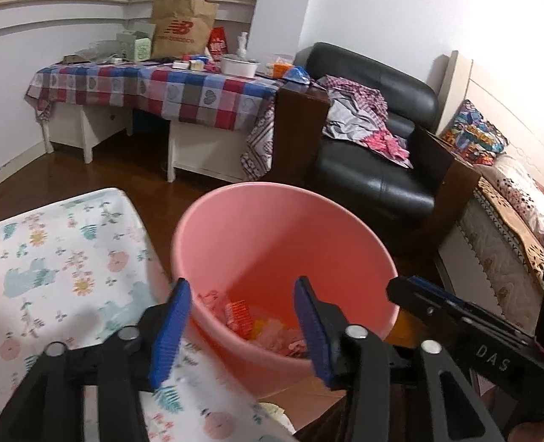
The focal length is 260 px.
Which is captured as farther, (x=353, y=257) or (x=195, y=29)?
(x=195, y=29)

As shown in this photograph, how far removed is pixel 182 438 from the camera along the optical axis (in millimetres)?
121

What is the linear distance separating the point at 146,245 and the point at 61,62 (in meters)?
1.55

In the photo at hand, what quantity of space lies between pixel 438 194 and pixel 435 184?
0.164ft

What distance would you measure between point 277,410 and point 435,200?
3.060ft

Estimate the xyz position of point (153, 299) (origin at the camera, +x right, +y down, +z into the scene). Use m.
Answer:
(-0.095, 0.065, 0.190)

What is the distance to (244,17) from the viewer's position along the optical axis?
1.23 meters

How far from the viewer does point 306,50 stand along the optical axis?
128.8 cm

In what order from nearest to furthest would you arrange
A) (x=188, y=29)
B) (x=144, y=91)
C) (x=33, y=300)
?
(x=33, y=300) < (x=144, y=91) < (x=188, y=29)

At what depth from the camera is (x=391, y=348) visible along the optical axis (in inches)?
2.83

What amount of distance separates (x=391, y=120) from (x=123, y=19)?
74.93 inches

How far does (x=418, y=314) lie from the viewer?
141 mm

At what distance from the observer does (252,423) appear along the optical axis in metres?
0.14

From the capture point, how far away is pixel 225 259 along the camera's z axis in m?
0.34

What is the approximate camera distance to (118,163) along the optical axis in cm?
119.4

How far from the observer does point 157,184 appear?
1132mm

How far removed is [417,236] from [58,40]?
83.85 inches

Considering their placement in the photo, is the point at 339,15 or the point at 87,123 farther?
the point at 339,15

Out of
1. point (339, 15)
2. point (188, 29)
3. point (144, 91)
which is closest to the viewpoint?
point (144, 91)

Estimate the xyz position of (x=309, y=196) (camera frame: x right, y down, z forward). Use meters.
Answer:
(0.047, -0.030, 0.322)

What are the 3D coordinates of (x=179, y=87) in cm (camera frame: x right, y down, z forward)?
(-33.7, -50.2, 84.5)

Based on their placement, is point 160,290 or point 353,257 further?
point 353,257

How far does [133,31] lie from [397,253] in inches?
66.37
